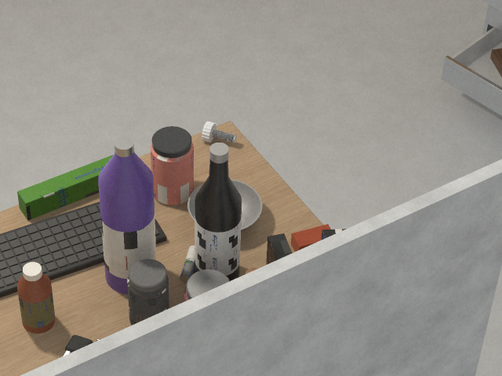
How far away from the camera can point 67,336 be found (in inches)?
88.01

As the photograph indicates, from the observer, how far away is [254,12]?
13.349 feet

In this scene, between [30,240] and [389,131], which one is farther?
[389,131]

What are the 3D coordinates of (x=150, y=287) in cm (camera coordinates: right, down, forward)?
(-15.9, 15.9, 216.1)

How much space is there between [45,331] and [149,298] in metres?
0.20

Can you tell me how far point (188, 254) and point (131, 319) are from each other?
173mm

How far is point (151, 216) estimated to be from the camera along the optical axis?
2.21m

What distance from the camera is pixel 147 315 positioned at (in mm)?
2203

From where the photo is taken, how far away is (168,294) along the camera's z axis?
7.240 feet

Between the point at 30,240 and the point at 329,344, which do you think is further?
the point at 30,240

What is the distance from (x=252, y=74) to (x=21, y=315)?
69.48 inches

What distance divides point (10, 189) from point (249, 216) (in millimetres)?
1253

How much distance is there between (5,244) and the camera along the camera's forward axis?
235.3 cm

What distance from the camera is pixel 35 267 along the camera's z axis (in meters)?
2.17

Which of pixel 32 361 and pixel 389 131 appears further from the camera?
pixel 389 131

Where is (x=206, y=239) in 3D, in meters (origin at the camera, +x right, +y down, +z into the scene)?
(-0.072, 0.084, 2.223)

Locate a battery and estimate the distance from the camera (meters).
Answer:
[188,265], 2.325 meters

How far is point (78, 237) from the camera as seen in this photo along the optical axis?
2.37 meters
